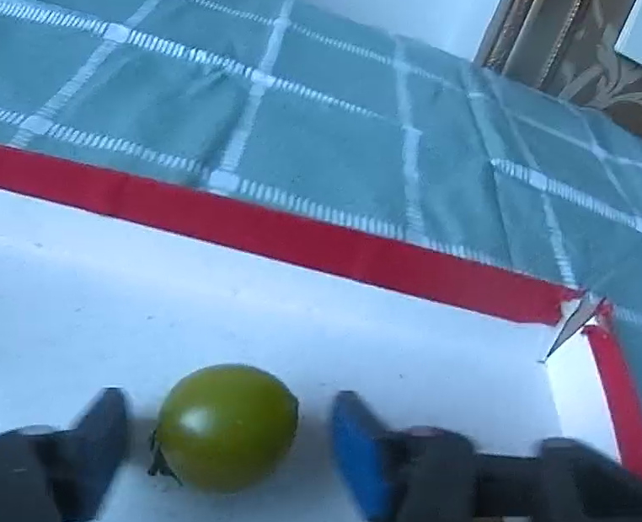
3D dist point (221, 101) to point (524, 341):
196 mm
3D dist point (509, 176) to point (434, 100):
84 mm
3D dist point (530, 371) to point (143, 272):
153 mm
